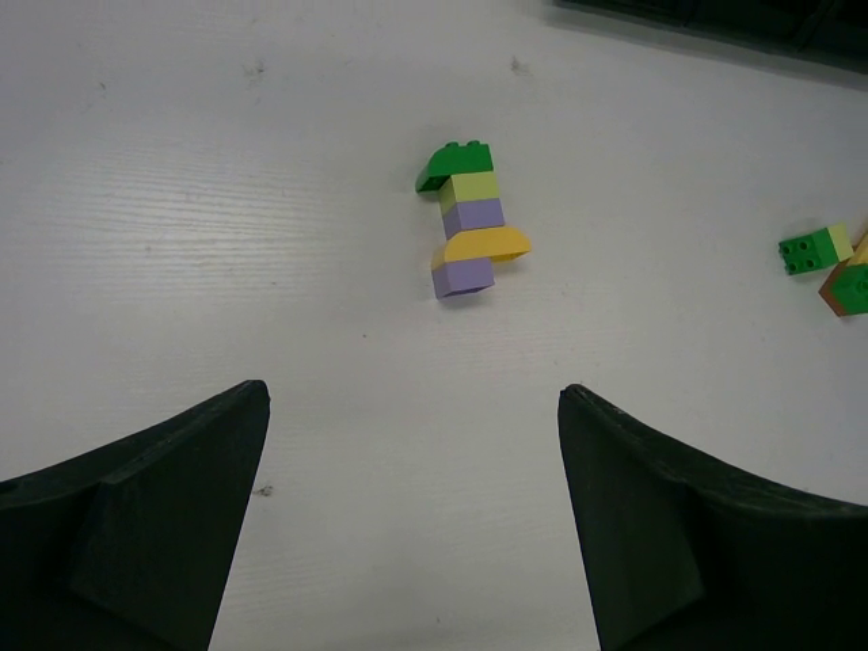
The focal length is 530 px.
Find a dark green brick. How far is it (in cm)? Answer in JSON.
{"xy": [811, 251], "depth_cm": 43.7}
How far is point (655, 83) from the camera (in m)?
0.439
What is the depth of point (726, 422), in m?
0.425
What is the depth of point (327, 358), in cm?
34.1
